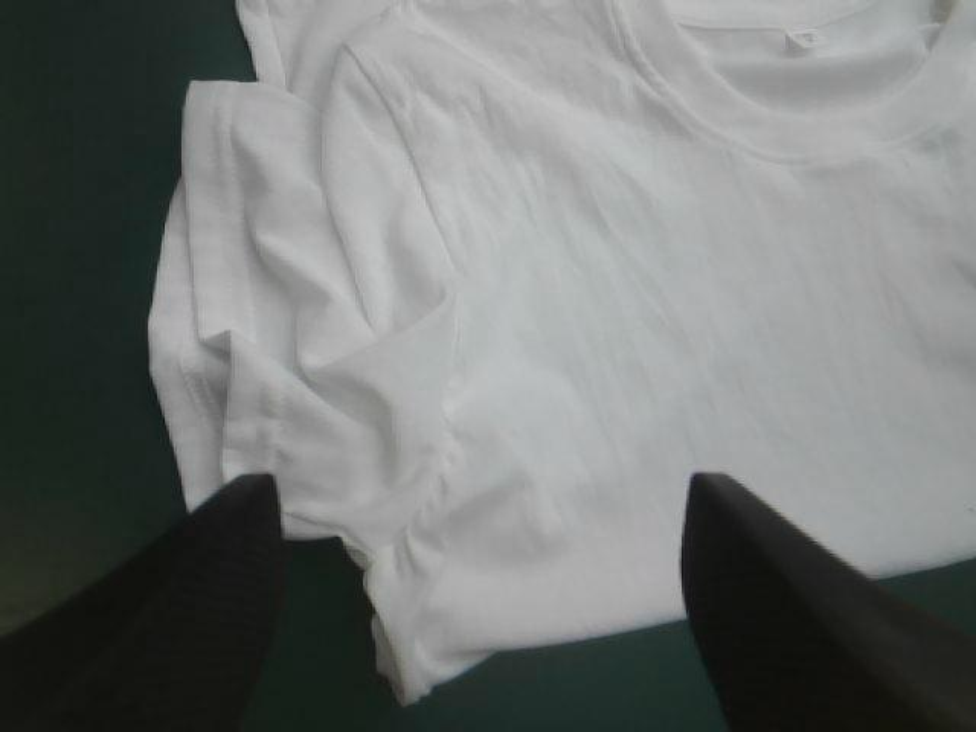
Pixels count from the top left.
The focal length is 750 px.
For a vector drawn from the neckline at <781, 136> to the sleeve at <310, 354> in image coordinates, does its horizontal component point left or right?
(A) right (B) left
(B) left
Spin the picture a full turn in its own plane. Which side of the neckline at <781, 136> is the sleeve at <310, 354> on then, left or right?
(A) left (B) right
(A) left
Taking image rows numbered from the top, is the row of the neckline at <781, 136> minus the row of the sleeve at <310, 354> negative or positive?
(A) positive (B) negative
(B) negative
